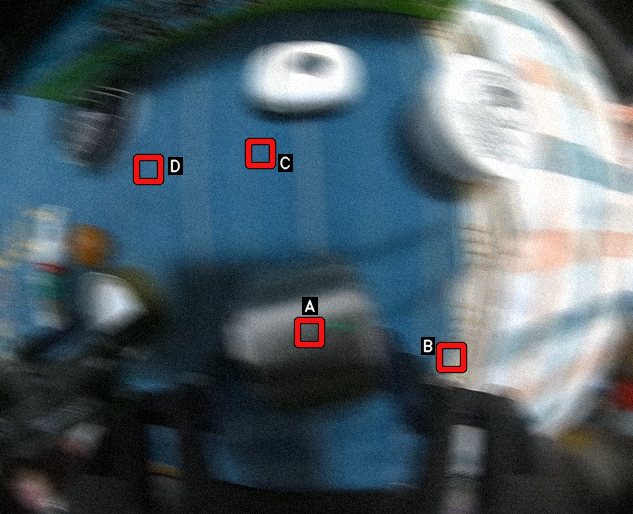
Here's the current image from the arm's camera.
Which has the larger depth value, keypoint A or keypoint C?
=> Keypoint C.
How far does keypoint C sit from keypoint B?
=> 0.166 metres.
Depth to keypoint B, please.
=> 0.132 metres.
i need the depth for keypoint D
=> 0.120 metres.
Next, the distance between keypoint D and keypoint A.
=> 0.140 metres.
